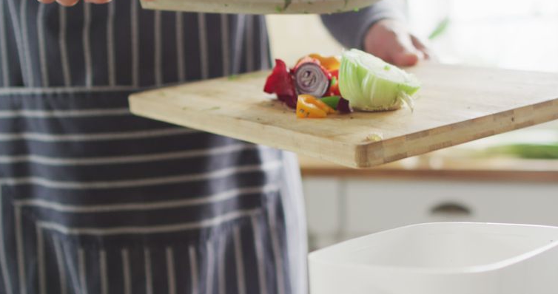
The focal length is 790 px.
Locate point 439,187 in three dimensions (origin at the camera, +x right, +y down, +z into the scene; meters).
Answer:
(0.40, 0.10, 1.95)

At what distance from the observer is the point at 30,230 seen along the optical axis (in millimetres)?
1078

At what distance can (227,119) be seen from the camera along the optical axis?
800mm

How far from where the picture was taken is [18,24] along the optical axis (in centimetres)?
106

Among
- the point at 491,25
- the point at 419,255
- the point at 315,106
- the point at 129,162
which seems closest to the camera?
the point at 419,255

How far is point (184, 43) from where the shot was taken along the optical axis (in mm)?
1076

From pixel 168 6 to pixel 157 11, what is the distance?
0.26 meters

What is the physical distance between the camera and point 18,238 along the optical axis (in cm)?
108

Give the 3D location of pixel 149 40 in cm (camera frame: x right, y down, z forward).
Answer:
(-17, -14, 106)

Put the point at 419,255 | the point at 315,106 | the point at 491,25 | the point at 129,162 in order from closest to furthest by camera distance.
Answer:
the point at 419,255, the point at 315,106, the point at 129,162, the point at 491,25

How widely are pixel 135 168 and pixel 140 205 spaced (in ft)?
0.16

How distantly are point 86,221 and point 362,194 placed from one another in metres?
1.10

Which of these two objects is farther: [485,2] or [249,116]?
[485,2]

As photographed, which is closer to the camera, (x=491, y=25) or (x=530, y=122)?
(x=530, y=122)

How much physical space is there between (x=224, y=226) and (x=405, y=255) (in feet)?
1.52

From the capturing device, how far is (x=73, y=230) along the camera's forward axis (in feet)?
3.40

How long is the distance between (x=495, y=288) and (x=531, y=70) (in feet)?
1.43

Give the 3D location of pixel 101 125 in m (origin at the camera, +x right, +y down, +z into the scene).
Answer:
(-0.23, -0.03, 1.03)

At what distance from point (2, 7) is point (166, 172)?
1.07ft

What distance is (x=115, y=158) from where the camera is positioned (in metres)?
1.03

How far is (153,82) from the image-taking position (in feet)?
3.48

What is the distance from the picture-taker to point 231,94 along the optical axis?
0.93 m

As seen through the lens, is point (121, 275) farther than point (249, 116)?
Yes
